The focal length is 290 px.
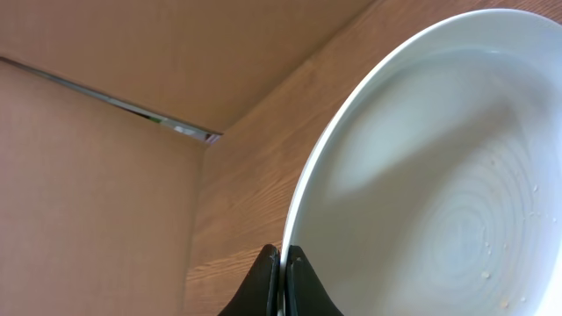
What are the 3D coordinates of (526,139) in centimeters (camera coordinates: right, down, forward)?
(11.5, -0.9, 13.3)

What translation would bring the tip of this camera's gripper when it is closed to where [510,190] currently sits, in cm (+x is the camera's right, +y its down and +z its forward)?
(11.0, -1.8, 4.0)

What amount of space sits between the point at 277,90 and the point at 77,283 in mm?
656

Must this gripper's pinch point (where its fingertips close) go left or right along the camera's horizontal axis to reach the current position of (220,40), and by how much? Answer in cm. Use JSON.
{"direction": "left", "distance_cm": 13.0}

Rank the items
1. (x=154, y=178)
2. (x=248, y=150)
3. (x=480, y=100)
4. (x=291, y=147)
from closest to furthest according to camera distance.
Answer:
(x=480, y=100) → (x=291, y=147) → (x=248, y=150) → (x=154, y=178)

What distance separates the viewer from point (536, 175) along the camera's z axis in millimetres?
136

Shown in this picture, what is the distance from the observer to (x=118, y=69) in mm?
691

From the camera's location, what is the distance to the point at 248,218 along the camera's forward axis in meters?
0.613

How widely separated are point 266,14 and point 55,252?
710 mm

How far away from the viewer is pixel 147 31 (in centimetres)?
58.5

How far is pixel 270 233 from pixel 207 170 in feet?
1.380

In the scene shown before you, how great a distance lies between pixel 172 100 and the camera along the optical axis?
0.794 m

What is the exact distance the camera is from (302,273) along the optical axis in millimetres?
73

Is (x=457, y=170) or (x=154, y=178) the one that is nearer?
(x=457, y=170)

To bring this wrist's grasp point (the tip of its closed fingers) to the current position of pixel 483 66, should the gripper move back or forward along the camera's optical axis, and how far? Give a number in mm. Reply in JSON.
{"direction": "forward", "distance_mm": 26}

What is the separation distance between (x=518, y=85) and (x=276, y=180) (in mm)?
474

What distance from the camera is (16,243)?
0.621 m

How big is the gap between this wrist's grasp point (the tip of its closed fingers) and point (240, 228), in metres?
0.552

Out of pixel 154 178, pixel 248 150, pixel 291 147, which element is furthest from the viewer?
pixel 154 178

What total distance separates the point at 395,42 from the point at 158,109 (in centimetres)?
66.8

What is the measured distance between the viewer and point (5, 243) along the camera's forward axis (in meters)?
0.611

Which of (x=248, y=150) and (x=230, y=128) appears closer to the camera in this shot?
(x=248, y=150)

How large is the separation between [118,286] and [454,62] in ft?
2.753

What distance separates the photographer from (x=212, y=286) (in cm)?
63.9

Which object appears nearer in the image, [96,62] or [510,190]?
[510,190]

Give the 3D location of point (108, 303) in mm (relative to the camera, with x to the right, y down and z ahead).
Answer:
(-421, 349, 681)

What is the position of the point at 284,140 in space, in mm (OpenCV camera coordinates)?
(4, -38, 601)
